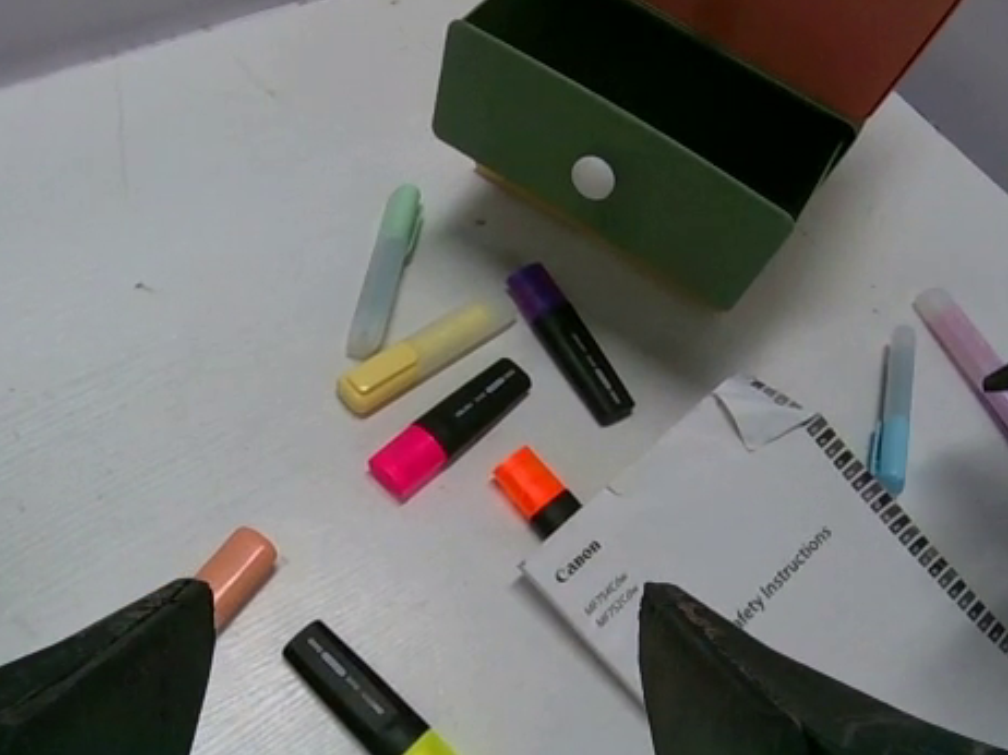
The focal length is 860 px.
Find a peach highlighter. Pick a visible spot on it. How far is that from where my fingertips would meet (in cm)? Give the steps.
Where the fingertips would meet: pixel (421, 602), depth ≈ 14.9 cm
Peach highlighter: pixel (234, 572), depth ≈ 39.3 cm
Forward = object depth - fingertip depth = 39.3 - 14.9 = 24.4 cm
Right of the fingertips ≈ -9.5 cm
Down from the fingertips ≈ 1.4 cm
Distance = √(forward² + right² + down²) = √(24.4² + (-9.5)² + 1.4²) = 26.2 cm
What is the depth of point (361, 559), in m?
0.425
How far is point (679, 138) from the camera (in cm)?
46.7
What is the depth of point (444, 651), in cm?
41.3
